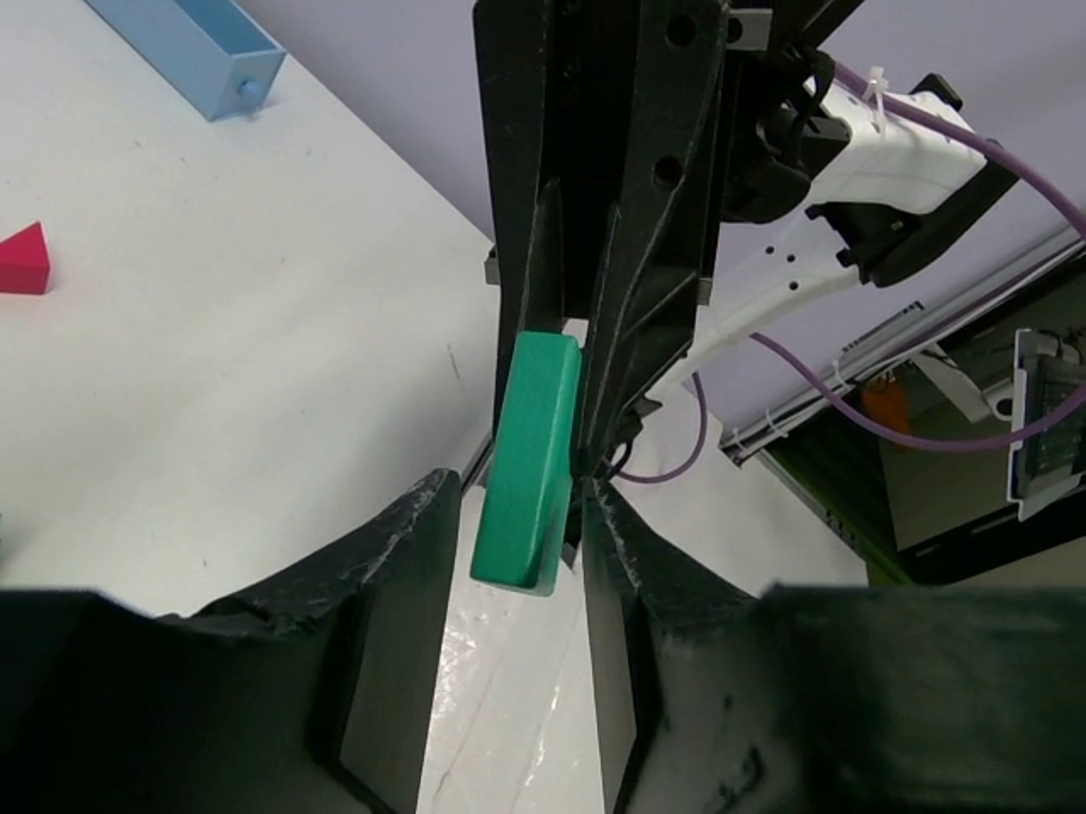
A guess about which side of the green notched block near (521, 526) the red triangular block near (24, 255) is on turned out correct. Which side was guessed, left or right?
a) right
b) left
b
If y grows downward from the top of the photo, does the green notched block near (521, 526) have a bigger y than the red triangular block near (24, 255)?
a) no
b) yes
b
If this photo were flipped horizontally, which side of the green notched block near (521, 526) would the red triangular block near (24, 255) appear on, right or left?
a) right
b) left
a
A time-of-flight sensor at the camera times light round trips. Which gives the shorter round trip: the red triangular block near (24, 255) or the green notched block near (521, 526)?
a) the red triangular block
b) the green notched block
b
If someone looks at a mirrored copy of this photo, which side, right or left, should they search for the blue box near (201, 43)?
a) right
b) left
a
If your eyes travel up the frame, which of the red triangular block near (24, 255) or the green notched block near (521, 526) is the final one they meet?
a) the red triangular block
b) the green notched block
a
